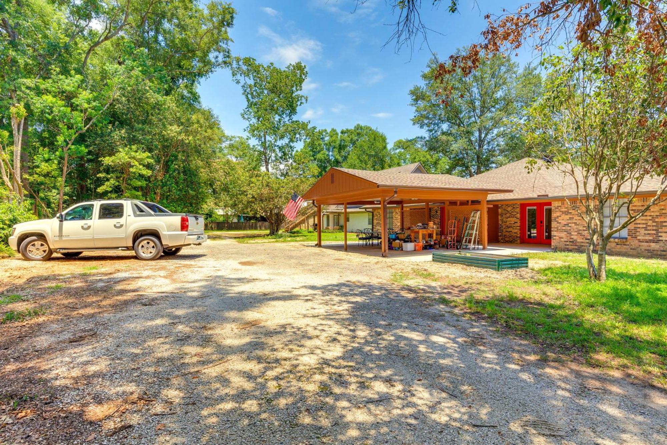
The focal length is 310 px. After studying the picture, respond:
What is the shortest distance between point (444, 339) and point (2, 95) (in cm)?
2085

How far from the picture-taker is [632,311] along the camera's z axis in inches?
196

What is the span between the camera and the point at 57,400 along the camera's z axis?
2.53m

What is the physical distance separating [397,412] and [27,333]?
475 centimetres

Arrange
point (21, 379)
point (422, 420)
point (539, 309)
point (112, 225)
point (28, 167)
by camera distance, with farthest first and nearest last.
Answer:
point (28, 167)
point (112, 225)
point (539, 309)
point (21, 379)
point (422, 420)

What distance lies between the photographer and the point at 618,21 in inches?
124

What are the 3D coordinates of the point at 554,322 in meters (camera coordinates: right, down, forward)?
(3.24, 1.47, 4.58)

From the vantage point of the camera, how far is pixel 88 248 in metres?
9.84

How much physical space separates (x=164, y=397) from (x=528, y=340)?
13.7 feet

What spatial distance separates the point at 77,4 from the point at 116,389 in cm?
2381

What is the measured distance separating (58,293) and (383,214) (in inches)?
396

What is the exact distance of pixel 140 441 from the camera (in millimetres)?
2057

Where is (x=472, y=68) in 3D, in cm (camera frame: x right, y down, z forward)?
(200, -221, 449)

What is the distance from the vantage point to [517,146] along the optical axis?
3031cm

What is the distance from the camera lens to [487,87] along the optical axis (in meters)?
32.2

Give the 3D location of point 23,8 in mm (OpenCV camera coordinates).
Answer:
(-14783, -10168, 14859)

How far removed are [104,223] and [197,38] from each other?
20.4 metres

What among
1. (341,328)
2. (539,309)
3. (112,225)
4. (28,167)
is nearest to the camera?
(341,328)

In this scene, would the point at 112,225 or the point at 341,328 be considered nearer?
the point at 341,328

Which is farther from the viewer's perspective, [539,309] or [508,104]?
[508,104]

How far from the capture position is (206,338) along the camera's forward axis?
391cm

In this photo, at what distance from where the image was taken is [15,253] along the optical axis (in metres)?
11.2

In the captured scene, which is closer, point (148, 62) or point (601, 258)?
point (601, 258)
